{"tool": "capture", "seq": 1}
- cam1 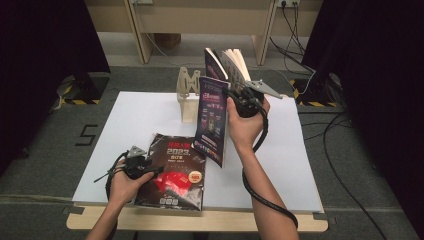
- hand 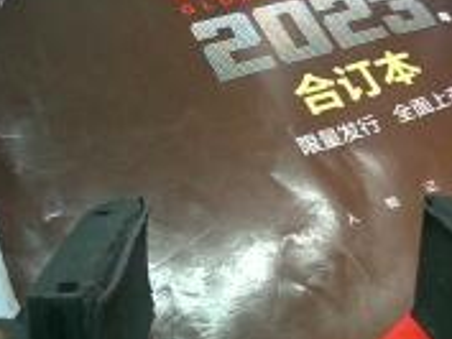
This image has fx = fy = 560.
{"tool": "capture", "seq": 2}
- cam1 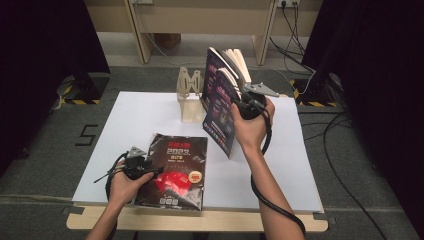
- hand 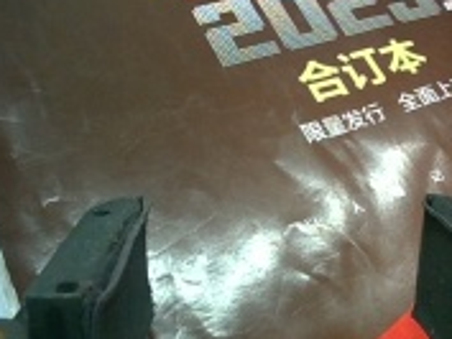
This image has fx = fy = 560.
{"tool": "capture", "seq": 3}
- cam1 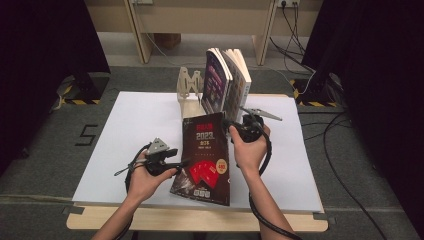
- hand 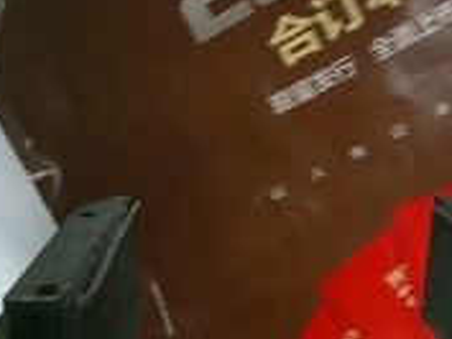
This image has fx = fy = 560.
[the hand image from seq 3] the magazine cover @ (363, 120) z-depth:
169 millimeters
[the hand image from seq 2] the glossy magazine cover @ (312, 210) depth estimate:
132 millimeters
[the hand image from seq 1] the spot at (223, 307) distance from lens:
121 millimeters
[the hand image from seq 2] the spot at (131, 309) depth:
82 millimeters
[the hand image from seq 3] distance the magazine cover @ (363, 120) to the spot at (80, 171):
93 millimeters
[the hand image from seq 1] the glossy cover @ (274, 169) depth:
142 millimeters
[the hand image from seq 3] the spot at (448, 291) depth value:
92 millimeters
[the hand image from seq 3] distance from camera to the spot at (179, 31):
173 millimeters
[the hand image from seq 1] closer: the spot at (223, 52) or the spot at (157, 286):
The spot at (157, 286)
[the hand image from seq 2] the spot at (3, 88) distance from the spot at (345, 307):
95 millimeters
